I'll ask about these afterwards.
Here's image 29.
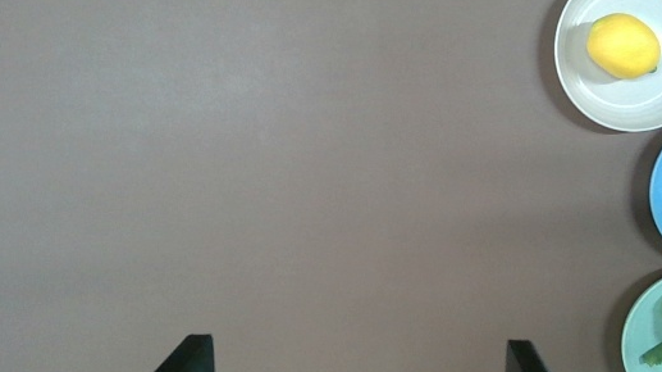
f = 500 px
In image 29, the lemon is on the right.
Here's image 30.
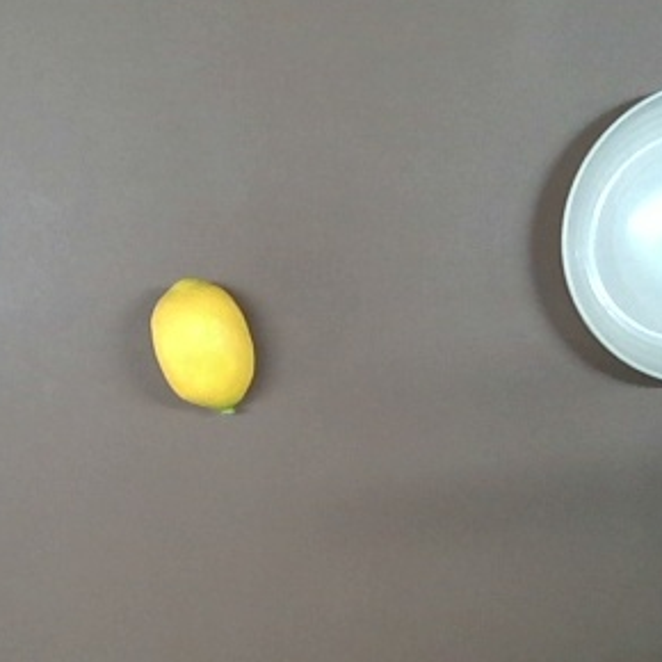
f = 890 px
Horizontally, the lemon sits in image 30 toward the left.
